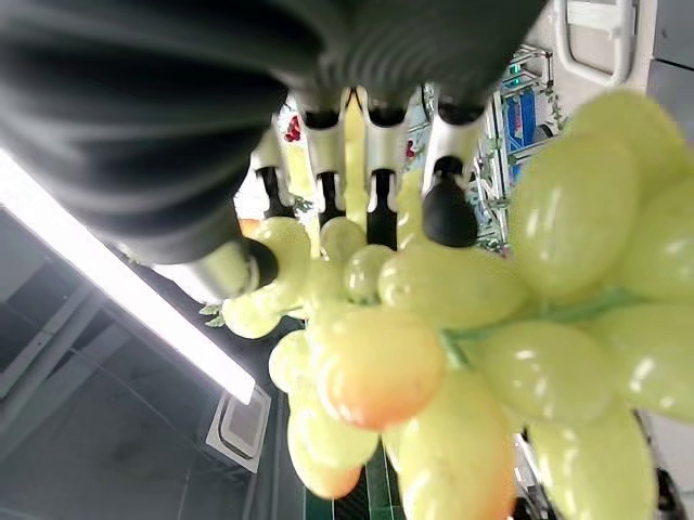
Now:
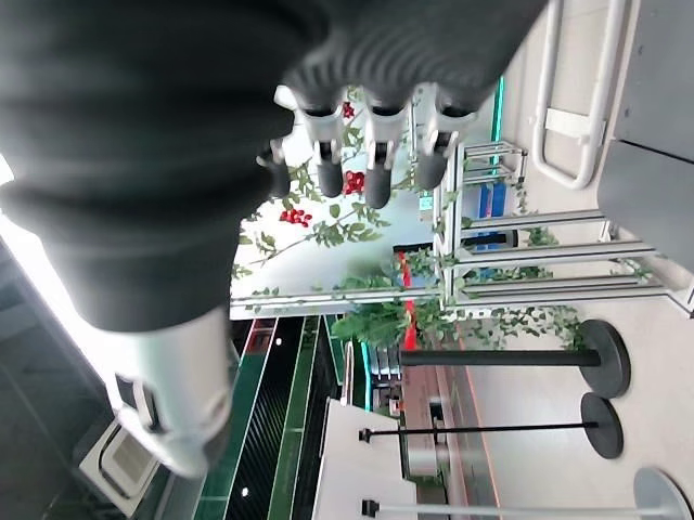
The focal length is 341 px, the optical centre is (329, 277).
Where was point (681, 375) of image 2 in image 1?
out of view
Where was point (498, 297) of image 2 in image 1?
hidden
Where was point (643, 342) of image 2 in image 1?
out of view
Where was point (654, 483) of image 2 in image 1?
out of view
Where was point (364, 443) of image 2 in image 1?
hidden
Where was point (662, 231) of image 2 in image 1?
out of view
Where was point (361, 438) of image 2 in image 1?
hidden
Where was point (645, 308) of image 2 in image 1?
out of view
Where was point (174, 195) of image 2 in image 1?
on the gripper
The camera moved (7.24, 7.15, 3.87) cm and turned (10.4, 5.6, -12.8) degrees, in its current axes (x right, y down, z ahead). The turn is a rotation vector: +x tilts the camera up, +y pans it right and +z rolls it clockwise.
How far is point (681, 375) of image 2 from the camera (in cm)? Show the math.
Match in image 1: out of view, so can't triangulate
Depth ≈ 87.1 cm
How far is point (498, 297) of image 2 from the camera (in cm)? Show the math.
Match in image 1: hidden, so can't triangulate
Depth ≈ 89.0 cm
